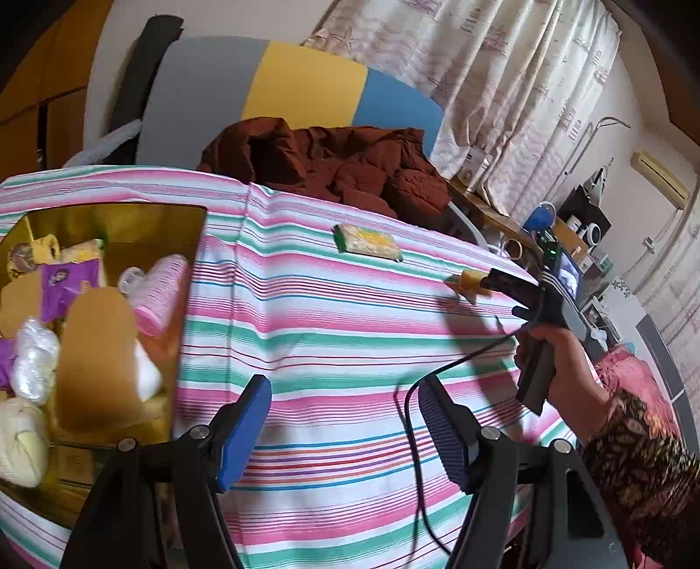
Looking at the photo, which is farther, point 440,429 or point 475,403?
point 475,403

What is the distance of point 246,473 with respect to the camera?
0.143 m

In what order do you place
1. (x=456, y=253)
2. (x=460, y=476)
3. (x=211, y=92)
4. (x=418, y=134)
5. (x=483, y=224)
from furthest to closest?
(x=483, y=224) → (x=418, y=134) → (x=211, y=92) → (x=456, y=253) → (x=460, y=476)

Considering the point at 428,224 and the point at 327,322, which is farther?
the point at 428,224

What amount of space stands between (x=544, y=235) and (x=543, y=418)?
182.3 centimetres

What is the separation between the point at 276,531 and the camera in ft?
0.400

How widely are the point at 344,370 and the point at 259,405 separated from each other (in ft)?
0.445

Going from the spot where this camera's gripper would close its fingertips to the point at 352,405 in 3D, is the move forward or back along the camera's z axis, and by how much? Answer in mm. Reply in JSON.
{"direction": "forward", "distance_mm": 79}

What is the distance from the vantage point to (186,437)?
69 millimetres

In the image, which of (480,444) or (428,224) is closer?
(480,444)

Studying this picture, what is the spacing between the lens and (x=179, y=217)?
228 millimetres

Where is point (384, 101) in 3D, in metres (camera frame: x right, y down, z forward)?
(0.154, -0.767, 0.788)

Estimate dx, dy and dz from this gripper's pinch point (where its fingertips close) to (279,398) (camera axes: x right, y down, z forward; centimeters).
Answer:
(-4.9, 3.6, 6.3)

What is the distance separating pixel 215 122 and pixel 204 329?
0.853m

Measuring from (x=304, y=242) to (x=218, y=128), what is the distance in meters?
0.725

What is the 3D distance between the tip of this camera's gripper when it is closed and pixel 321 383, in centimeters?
9.0

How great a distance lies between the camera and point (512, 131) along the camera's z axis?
94.5cm

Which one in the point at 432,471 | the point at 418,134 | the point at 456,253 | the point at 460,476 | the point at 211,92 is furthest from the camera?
the point at 418,134

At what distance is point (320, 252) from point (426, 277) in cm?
18.0

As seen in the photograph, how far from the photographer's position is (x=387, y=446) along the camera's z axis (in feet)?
0.633

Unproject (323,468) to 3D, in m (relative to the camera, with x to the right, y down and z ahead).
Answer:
(-0.015, 0.114, 0.163)

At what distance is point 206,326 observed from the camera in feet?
0.676

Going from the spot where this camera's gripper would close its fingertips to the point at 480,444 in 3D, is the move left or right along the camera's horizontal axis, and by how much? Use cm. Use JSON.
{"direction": "right", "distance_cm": 4.4}

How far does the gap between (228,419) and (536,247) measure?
2.007 meters

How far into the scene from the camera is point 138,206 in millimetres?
204

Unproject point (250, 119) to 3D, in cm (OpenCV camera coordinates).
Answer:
(-19.7, -39.4, 44.5)

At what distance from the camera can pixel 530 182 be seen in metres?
1.248
